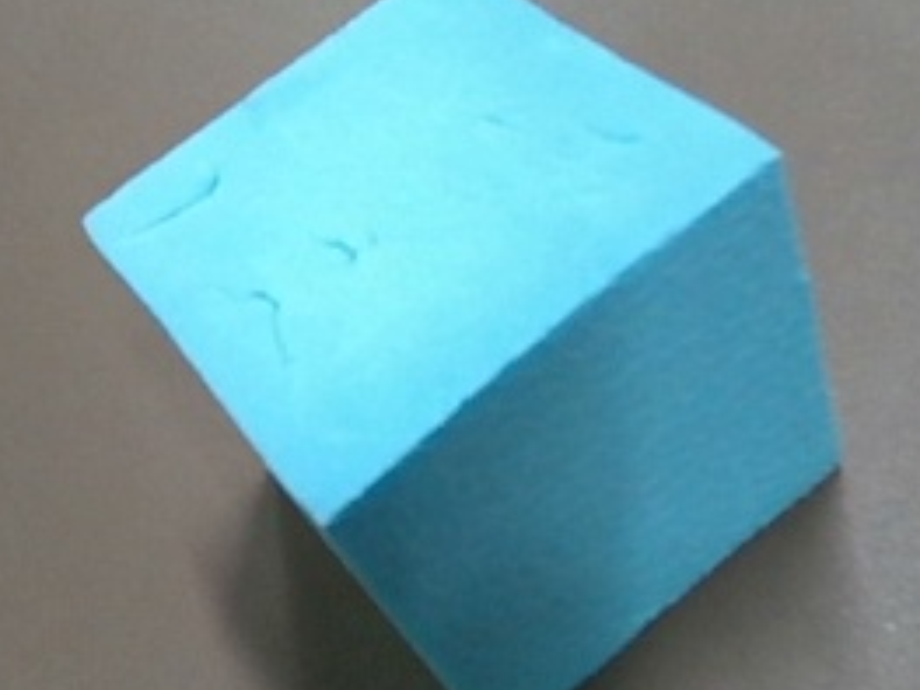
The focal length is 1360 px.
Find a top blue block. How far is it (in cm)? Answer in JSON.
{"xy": [456, 173], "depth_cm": 14.9}
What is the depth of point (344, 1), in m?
0.283
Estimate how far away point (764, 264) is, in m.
0.144
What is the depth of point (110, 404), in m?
0.233
